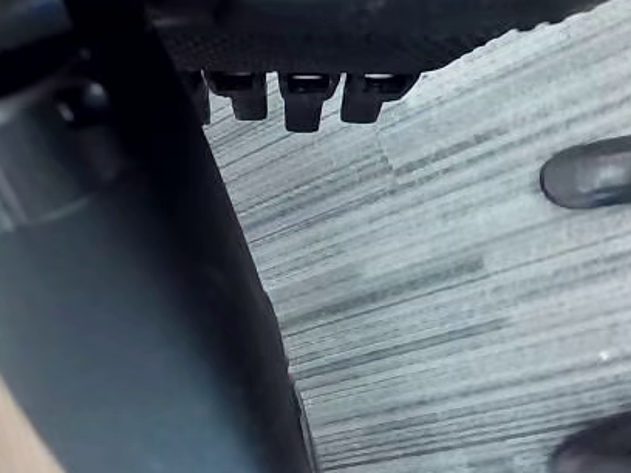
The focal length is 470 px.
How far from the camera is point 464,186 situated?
579 millimetres

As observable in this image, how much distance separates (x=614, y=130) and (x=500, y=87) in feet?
0.403

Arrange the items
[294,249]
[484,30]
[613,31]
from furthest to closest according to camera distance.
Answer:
[294,249] > [613,31] > [484,30]

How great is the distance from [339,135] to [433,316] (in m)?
0.256

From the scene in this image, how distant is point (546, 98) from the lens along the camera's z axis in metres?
0.543

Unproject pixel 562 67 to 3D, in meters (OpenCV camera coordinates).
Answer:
(0.272, -0.190, 0.535)

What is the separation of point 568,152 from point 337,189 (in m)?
0.260

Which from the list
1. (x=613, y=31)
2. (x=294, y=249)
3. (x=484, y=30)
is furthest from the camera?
(x=294, y=249)

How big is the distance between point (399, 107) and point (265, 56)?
0.552 meters

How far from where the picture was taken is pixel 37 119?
3.9 cm

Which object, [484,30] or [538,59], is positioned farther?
[538,59]

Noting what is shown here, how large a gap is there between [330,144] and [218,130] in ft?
0.563

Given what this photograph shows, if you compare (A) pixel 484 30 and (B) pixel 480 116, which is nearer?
(A) pixel 484 30

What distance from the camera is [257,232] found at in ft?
2.173

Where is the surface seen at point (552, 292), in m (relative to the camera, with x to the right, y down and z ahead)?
(0.263, 0.060, 0.567)

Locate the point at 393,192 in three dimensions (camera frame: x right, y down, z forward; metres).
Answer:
(0.098, -0.058, 0.603)

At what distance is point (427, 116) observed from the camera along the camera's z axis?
0.580 meters

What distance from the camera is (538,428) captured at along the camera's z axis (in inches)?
23.17

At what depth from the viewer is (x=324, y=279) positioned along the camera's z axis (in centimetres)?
64.2

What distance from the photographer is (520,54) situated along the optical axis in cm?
54.4

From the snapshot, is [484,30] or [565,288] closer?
[484,30]

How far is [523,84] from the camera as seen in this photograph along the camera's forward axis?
0.547 meters

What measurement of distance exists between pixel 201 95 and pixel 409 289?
1.767 ft
